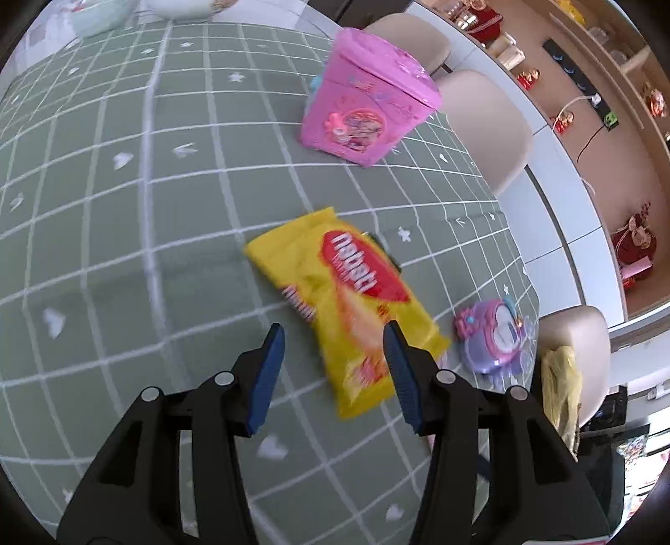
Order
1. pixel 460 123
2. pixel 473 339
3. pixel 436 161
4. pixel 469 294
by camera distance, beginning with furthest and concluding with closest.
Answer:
pixel 460 123, pixel 436 161, pixel 469 294, pixel 473 339

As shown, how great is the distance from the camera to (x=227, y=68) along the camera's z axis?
182mm

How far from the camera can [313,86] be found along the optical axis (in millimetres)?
172

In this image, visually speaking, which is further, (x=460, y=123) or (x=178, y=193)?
(x=460, y=123)

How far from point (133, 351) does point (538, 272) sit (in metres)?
1.18

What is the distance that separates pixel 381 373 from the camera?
0.442 ft

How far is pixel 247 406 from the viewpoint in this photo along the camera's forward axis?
0.07 metres

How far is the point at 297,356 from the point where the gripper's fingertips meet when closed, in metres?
0.02

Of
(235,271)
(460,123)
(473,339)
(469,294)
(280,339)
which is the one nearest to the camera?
(280,339)

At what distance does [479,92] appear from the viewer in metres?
0.57

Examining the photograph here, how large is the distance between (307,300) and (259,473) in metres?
0.10

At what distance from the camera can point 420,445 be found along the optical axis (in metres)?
0.14

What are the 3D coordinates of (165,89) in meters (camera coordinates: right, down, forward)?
(-0.142, -0.151, 0.144)

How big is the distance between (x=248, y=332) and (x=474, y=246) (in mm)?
245

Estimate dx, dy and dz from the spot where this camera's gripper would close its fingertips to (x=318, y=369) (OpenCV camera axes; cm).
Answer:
(-0.8, 2.2, 0.4)

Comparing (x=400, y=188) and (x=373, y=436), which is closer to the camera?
(x=373, y=436)

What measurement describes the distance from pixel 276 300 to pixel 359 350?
0.05m

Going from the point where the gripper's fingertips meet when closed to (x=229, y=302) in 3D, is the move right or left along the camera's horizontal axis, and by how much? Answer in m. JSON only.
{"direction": "left", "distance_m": 0.053}

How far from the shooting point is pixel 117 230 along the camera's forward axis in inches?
4.07

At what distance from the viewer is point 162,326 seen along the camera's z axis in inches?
4.06

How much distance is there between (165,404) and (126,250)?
0.09 metres

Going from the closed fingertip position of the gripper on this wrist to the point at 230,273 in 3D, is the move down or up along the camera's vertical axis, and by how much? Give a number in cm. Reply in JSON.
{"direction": "up", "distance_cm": 3.2}

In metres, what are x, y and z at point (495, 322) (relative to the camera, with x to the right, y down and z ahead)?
(0.130, 0.044, 0.173)

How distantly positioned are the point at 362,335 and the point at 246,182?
11.6 cm

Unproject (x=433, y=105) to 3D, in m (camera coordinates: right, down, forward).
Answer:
(0.066, -0.107, 0.136)

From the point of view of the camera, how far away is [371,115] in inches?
5.89

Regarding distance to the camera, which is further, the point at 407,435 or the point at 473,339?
the point at 473,339
